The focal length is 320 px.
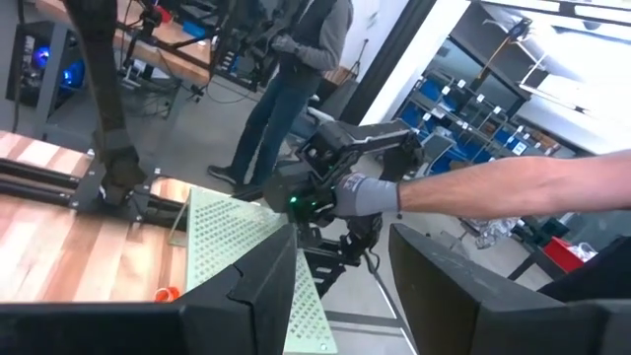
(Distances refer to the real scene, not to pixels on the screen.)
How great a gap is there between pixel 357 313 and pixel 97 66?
2.02 meters

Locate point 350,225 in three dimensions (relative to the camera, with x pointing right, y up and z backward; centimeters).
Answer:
(9.1, -12.4, -88.8)

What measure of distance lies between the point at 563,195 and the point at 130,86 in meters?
3.00

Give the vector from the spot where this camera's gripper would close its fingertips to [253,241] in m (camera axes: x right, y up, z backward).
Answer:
(-0.123, -0.089, -0.459)

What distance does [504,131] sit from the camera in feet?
16.48

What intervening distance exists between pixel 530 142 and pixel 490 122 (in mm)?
664

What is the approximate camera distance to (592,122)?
14.422ft

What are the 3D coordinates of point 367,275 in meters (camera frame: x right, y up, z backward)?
(0.392, -0.750, -2.518)

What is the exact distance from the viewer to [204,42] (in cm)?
222.7

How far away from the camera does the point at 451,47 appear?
4.85m

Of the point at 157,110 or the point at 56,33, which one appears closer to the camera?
the point at 56,33

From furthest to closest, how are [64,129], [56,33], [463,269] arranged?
[64,129] > [56,33] > [463,269]

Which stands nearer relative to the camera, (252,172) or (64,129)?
(64,129)

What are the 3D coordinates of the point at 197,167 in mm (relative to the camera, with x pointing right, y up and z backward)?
(-929, 104, -2473)

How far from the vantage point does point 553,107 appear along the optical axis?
4.70 m

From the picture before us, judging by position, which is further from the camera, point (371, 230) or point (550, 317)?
point (371, 230)

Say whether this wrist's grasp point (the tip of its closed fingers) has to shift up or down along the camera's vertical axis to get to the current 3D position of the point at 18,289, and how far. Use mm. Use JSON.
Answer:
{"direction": "down", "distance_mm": 132}

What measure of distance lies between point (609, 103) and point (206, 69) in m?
5.06

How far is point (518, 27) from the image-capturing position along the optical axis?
464.8cm

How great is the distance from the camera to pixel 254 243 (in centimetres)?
56.6

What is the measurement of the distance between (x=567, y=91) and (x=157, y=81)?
530.0 cm

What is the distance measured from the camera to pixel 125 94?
2.56 m

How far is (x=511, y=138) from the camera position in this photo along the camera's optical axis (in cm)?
499.1

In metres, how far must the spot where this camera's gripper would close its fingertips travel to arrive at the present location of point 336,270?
0.82

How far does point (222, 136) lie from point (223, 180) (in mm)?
792

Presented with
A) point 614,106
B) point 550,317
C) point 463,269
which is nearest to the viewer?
point 550,317

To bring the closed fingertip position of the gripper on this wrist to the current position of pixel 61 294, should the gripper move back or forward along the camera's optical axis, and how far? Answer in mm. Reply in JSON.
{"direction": "forward", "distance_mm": 352}
